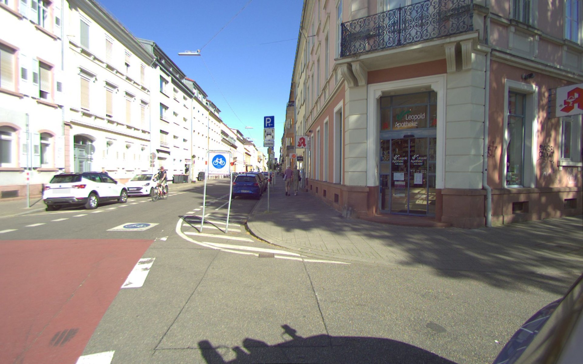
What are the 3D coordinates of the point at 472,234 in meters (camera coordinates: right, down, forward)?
(4.10, 1.19, 6.67)

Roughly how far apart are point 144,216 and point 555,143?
514 inches

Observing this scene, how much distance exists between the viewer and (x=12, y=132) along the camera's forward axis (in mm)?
14593

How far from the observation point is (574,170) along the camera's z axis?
369 inches

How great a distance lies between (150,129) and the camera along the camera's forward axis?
2958 centimetres

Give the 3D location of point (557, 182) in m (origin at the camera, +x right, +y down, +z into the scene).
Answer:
(8.05, 0.10, 8.98)

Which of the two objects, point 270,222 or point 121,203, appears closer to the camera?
point 270,222

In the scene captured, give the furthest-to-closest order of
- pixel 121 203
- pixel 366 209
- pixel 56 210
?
pixel 121 203 → pixel 56 210 → pixel 366 209

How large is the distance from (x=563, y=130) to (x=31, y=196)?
22409 millimetres

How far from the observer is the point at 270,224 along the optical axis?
8.36m

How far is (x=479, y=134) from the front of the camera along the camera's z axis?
7.28m

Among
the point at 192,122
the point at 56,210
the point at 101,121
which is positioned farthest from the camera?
the point at 192,122

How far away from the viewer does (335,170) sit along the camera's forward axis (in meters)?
11.6

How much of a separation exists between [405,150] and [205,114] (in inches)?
1661

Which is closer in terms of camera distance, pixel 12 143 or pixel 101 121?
pixel 12 143

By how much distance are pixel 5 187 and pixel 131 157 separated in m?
12.3

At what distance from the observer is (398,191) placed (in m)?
8.98

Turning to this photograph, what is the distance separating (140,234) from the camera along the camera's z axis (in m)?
7.40

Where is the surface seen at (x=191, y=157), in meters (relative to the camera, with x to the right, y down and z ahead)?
(-13.79, -2.93, 43.38)

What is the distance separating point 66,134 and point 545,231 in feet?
73.0

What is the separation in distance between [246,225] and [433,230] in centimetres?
510

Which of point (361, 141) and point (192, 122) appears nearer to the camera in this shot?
point (361, 141)

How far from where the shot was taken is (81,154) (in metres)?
19.8
